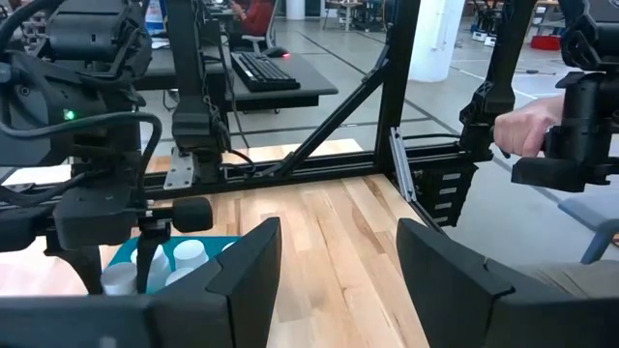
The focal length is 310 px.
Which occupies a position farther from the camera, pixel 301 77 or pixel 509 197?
pixel 509 197

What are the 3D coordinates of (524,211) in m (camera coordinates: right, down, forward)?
(1.364, 0.219, 1.992)

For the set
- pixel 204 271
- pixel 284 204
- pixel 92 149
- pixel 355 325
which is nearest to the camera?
pixel 204 271

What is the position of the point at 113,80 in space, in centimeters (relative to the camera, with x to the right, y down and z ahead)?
(-16.7, -8.1, 26.0)

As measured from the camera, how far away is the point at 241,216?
564 mm

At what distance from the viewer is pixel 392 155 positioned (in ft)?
2.13

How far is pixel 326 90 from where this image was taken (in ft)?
3.22

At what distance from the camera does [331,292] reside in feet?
1.41

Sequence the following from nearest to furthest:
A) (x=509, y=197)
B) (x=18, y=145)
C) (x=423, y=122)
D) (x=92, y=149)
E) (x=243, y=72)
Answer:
(x=18, y=145) → (x=92, y=149) → (x=243, y=72) → (x=509, y=197) → (x=423, y=122)

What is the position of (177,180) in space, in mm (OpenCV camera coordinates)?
(-263, 6, 610)

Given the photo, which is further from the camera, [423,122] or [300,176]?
[423,122]

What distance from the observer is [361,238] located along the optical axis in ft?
1.71

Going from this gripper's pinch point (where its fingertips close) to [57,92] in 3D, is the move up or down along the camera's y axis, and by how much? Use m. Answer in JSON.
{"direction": "up", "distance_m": 0.078}

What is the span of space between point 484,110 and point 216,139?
0.57 metres

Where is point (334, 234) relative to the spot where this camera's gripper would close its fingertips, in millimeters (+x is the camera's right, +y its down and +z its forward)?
(27, 78, 420)

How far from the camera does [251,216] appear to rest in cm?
56.5

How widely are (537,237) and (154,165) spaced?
2002 mm

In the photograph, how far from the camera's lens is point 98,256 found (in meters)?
0.31

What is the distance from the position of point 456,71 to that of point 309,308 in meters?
4.62

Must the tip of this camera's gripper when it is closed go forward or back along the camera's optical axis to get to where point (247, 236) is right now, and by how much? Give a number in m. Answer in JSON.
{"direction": "back", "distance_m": 0.021}

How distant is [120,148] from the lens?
0.28m

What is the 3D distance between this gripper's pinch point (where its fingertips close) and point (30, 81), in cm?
23.6

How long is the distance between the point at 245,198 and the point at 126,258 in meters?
0.25

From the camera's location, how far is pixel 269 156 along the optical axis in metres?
0.74

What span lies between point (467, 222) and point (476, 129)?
4.424ft

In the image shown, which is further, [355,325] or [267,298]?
[355,325]

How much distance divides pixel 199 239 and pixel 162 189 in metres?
0.22
